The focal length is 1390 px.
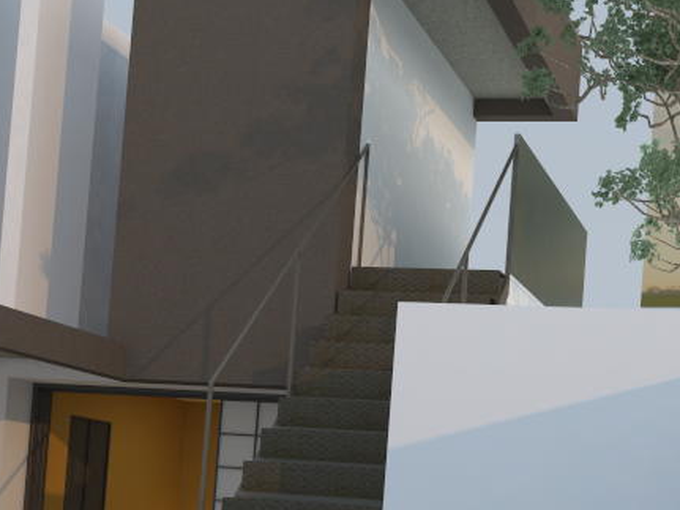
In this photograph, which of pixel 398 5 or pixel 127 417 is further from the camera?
pixel 127 417

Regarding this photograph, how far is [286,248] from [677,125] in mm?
13209

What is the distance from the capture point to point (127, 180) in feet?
35.2

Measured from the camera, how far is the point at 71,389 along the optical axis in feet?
37.2

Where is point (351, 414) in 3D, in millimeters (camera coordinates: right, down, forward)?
(65, 1000, 8795)

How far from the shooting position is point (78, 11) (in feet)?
40.1

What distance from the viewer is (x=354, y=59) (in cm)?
1039

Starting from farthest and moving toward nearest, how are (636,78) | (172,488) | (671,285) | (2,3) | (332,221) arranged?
1. (671,285)
2. (172,488)
3. (2,3)
4. (332,221)
5. (636,78)

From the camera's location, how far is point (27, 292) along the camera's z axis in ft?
37.4

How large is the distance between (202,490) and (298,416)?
1156 mm

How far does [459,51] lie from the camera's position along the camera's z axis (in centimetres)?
1248

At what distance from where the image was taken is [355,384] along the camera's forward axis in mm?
9078

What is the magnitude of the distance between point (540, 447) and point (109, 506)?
6.34 meters

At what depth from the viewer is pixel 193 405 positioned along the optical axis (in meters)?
14.0

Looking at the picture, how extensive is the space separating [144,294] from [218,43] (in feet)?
6.28

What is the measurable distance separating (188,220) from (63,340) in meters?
1.40

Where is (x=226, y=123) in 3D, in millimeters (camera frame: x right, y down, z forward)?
(-812, -928, 10569)

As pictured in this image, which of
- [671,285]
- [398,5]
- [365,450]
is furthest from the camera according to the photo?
[671,285]

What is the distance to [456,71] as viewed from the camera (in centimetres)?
1301

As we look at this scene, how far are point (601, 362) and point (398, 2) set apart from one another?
4.98 metres

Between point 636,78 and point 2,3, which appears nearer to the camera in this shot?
point 636,78

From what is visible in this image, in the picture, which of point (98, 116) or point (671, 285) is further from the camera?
point (671, 285)

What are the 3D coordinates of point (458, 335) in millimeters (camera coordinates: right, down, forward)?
(629, 425, 7449)
